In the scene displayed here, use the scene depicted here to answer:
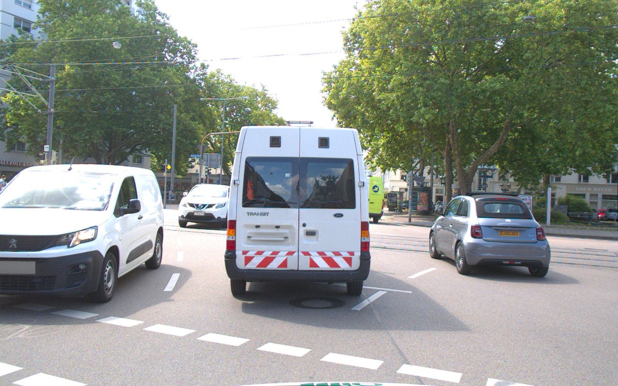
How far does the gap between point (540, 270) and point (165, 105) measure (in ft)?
150

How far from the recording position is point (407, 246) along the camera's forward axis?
589 inches

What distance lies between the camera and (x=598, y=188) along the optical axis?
78.3m

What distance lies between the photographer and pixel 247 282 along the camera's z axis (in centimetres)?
702

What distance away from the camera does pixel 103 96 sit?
1926 inches

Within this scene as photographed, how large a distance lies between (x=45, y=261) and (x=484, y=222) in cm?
725

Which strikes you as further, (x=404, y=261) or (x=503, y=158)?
(x=503, y=158)

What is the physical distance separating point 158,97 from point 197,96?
6.80m

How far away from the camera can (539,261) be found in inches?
372

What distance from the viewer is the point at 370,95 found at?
38.7 m

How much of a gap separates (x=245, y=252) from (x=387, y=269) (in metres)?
4.41

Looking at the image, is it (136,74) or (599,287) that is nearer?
(599,287)

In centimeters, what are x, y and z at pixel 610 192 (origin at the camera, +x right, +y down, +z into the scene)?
(4438, 34, 7772)

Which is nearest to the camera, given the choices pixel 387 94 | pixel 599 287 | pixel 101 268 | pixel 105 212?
pixel 101 268

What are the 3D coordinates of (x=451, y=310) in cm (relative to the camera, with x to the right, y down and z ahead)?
(183, 153, 691)

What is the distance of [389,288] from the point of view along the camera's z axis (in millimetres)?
8280

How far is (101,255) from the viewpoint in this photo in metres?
6.70

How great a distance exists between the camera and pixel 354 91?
35.3 m

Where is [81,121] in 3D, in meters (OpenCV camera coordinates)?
(-23.40, -6.56, 52.29)

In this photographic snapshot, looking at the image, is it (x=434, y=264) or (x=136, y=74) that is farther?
(x=136, y=74)

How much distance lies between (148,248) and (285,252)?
2930 millimetres

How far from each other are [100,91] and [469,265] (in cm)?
4574

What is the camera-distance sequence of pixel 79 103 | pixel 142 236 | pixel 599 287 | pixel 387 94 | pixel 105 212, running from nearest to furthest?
1. pixel 105 212
2. pixel 142 236
3. pixel 599 287
4. pixel 387 94
5. pixel 79 103
